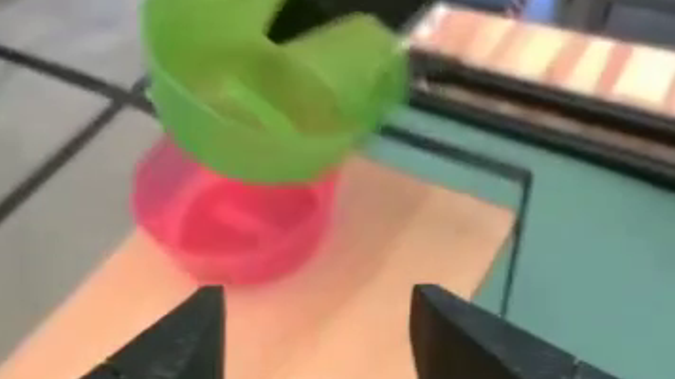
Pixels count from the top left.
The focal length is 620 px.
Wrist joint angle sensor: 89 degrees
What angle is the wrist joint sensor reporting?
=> The wrist joint sensor reports 89 degrees.
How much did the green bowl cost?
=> Can't tell from the photo
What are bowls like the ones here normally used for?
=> Holding or serving food
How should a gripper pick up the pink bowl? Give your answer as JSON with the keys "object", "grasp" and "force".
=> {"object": "pink bowl", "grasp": "pinch the rim", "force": "gentle"}
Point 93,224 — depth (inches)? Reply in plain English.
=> The depth is 61.7 inches.
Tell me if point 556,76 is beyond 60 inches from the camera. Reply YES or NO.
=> NO
